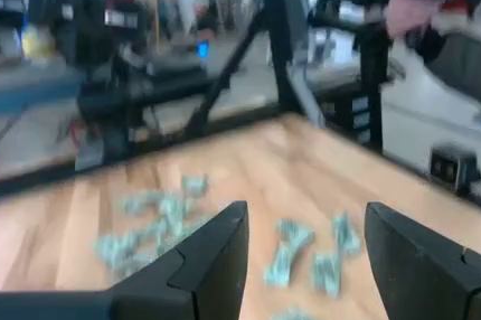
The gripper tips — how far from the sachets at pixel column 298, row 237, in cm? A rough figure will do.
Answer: 28 cm
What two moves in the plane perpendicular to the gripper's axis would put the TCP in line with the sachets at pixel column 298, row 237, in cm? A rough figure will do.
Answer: right: 1 cm, then down: 16 cm
